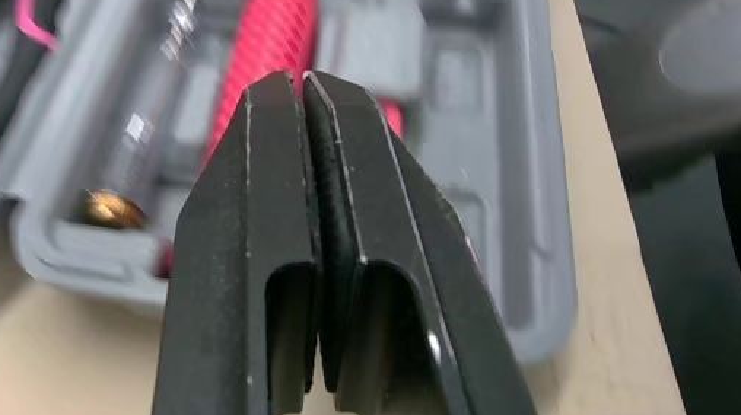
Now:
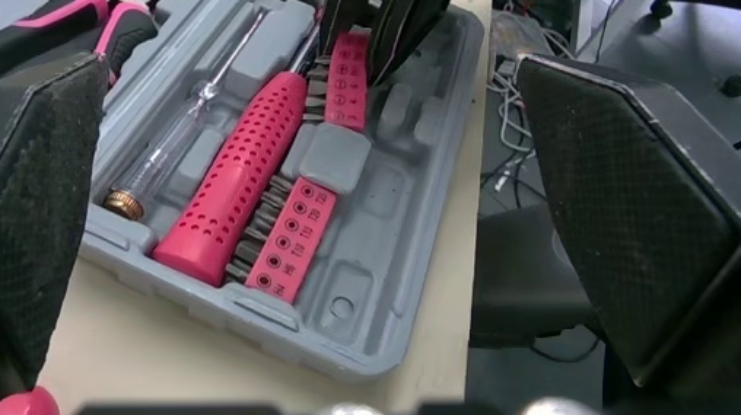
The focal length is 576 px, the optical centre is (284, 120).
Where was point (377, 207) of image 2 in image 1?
[455, 102]
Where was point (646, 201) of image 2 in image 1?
on the gripper
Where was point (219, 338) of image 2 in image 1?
hidden
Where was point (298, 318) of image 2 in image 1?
hidden
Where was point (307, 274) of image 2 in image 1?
hidden
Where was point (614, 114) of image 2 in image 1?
on the gripper
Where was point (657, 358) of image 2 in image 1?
on the gripper
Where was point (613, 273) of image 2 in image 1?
on the gripper
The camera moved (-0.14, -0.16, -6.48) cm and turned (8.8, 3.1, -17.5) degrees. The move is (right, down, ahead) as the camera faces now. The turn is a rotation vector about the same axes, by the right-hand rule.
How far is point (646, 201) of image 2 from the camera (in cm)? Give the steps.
Match in image 1: it moves with the camera, so can't triangulate
Estimated depth ≈ 6.6 cm
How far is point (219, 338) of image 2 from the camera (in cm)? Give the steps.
Match in image 1: hidden, so can't triangulate
Estimated depth ≈ 18.4 cm
